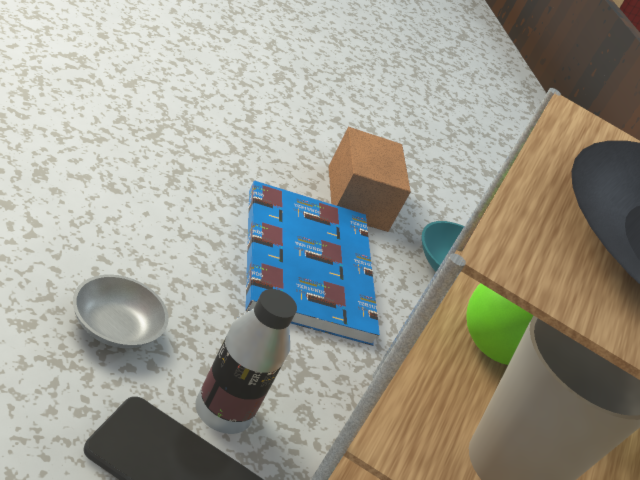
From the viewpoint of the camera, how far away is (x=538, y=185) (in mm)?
645

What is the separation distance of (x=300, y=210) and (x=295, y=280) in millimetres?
115

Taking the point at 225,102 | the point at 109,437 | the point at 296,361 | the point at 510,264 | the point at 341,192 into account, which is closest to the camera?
the point at 510,264

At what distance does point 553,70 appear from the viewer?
66.79 inches

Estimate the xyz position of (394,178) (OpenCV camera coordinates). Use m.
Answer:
(0.080, -0.066, 1.116)

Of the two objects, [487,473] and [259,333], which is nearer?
[487,473]

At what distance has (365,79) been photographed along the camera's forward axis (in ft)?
4.609

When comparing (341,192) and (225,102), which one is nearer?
(341,192)

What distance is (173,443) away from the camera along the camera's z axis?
79.1cm

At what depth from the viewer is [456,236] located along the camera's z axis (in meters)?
1.161

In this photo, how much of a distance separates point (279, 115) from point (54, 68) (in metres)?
0.269

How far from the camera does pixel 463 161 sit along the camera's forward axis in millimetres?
1337

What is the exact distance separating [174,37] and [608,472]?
800mm

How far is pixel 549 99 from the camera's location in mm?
769

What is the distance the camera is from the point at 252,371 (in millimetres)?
787

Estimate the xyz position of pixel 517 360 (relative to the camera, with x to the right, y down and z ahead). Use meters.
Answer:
(0.120, 0.073, 0.626)

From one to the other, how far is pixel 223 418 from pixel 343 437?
0.216 metres
